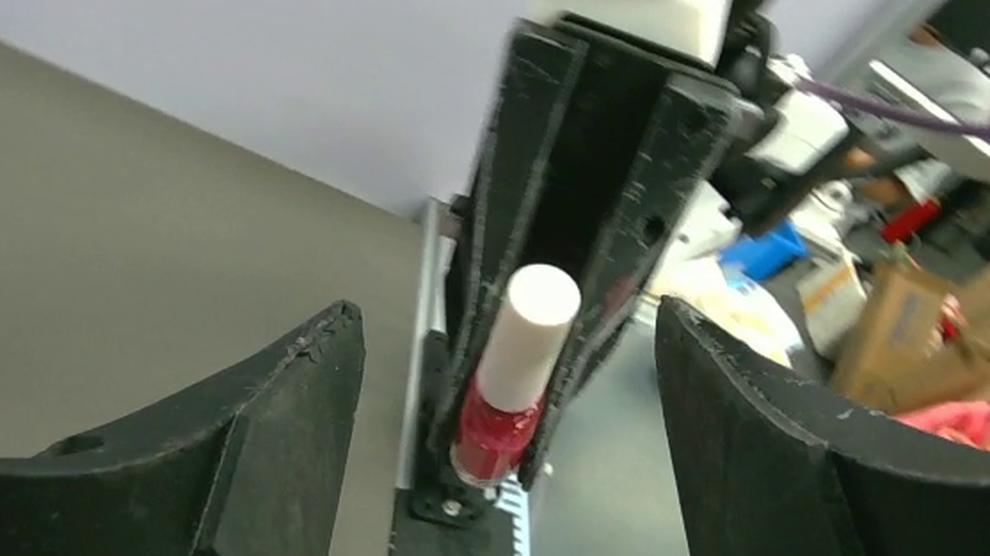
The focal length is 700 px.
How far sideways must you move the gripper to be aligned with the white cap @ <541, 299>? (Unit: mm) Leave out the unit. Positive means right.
+7

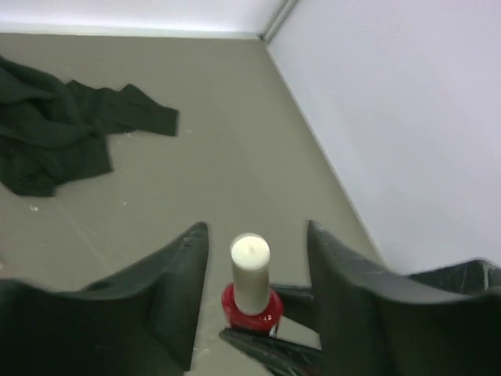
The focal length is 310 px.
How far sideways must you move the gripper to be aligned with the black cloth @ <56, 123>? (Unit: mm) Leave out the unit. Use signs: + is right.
-272

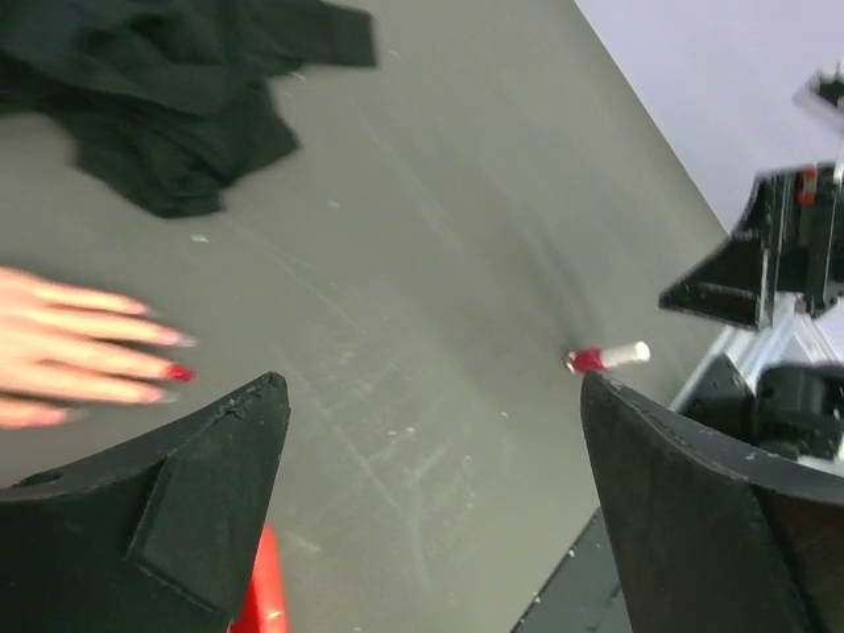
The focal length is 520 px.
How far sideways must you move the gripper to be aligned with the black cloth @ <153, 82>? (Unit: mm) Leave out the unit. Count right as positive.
-179

